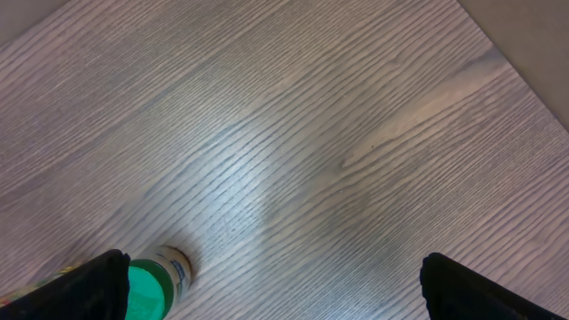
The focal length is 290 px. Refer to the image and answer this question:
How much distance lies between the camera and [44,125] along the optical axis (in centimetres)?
35.4

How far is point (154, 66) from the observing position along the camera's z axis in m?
0.36

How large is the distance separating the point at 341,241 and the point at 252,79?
228mm

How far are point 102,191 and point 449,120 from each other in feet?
1.45

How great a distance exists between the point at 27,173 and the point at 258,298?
0.32m

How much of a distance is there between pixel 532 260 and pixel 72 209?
566 mm

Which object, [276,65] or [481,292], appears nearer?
[481,292]

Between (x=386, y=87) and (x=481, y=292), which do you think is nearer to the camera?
(x=481, y=292)

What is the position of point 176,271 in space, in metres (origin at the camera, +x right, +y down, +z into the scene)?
(-0.113, 0.116, 0.303)

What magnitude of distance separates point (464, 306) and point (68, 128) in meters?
0.43

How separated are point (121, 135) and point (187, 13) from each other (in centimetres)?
17.4

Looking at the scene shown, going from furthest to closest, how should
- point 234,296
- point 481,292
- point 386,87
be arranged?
1. point 386,87
2. point 234,296
3. point 481,292

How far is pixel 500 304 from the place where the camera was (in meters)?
0.06

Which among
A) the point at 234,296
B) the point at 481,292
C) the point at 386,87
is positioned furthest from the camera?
the point at 386,87

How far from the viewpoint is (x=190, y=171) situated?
0.35 m

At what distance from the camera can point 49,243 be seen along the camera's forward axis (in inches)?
13.55

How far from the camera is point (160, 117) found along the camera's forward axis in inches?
14.11

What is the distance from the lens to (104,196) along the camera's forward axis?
35.0cm

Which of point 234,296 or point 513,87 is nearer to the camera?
point 234,296

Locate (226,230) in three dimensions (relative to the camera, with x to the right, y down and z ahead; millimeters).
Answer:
(-70, 85, 351)

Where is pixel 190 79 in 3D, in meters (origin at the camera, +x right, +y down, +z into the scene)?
(-0.118, -0.101, 0.363)

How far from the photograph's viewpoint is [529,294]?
1.166ft

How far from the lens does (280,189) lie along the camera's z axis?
1.169 feet
